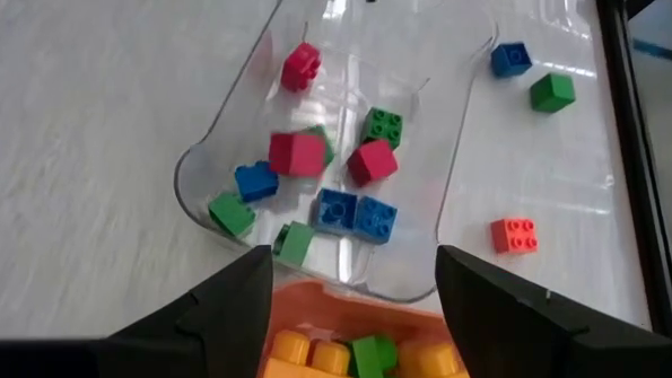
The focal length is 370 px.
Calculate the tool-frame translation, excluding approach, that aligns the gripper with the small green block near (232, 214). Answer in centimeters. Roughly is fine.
left: 8 cm, then down: 5 cm
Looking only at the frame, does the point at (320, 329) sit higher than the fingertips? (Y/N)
N
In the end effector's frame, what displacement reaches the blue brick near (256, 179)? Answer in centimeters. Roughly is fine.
left: 6 cm, then down: 3 cm, then forward: 18 cm
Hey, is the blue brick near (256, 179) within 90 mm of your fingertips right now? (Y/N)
N
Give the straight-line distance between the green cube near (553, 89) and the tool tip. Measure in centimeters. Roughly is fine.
around 40 cm
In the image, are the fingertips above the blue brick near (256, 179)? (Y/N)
N
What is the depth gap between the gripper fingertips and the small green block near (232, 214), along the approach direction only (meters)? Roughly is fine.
around 0.16 m
